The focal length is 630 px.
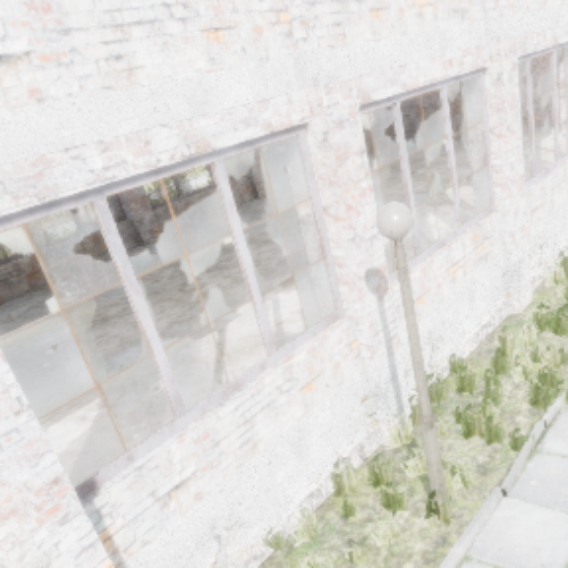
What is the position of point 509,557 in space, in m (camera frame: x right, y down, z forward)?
(2.23, 2.70, 5.63)

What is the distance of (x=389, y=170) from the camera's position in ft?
68.2

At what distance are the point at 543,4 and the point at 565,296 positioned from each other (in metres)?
5.05

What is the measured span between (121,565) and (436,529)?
321cm

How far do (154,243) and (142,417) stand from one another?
402 inches

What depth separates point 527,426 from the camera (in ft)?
25.4

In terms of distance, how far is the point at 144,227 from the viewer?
703 inches

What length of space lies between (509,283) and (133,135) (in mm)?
7698

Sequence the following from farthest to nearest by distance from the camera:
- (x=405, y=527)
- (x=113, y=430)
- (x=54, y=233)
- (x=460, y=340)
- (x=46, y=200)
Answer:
(x=54, y=233) → (x=460, y=340) → (x=113, y=430) → (x=405, y=527) → (x=46, y=200)

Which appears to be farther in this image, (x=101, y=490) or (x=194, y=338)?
(x=194, y=338)

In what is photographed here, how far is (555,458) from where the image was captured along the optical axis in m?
6.96

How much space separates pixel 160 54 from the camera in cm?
574

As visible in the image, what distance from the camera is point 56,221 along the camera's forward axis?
33.8 m

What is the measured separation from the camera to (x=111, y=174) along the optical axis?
17.7ft

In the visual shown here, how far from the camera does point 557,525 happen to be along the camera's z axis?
588 centimetres

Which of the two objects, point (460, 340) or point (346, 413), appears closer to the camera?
point (346, 413)

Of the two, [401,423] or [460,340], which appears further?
[460,340]

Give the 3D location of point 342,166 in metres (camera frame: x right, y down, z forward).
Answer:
(0.68, -1.20, 7.17)

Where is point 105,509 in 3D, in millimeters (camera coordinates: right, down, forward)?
(-1456, 1894, 5272)

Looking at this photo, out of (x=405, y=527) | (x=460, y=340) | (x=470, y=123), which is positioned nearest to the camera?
(x=405, y=527)

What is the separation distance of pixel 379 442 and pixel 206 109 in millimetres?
4612

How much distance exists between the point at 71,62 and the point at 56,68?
140 mm

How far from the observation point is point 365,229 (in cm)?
752
